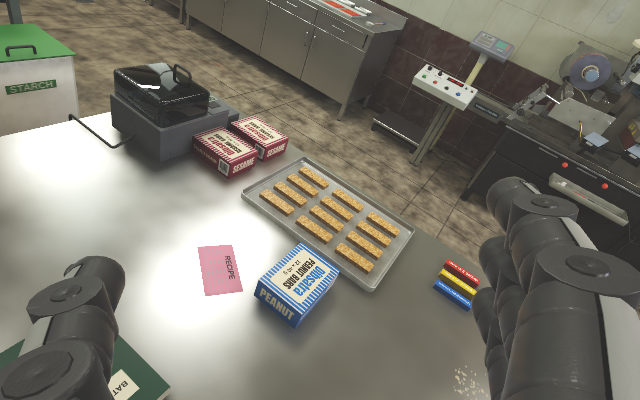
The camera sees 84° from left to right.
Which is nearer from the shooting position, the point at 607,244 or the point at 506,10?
the point at 607,244

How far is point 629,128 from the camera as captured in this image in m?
2.477

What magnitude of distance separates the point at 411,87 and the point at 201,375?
3516 millimetres

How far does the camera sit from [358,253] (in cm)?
91.3

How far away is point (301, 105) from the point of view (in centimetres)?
347.0

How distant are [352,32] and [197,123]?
8.076ft

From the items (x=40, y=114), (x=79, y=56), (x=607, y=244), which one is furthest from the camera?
(x=79, y=56)

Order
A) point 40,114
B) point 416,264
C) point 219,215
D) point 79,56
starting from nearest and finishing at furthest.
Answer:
point 219,215 → point 416,264 → point 40,114 → point 79,56

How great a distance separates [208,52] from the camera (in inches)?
146.95

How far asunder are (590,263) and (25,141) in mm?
1102

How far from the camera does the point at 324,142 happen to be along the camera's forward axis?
306.4cm

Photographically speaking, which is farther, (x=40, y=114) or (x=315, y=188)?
(x=40, y=114)

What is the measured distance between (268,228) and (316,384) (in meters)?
0.381

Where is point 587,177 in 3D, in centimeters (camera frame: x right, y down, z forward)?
(188.5, -15.9, 250.0)

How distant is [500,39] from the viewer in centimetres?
289.6

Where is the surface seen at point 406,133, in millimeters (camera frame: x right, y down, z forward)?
(838, -644, 3436)

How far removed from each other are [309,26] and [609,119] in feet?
7.940

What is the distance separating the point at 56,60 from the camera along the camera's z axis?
5.307 ft

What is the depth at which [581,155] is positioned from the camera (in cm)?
249.9

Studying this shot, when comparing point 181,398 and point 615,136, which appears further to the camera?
point 615,136

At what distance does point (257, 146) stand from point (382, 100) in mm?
3015

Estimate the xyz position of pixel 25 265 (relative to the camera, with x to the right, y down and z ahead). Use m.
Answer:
(-0.525, 0.117, 0.633)

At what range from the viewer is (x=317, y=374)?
2.127 ft
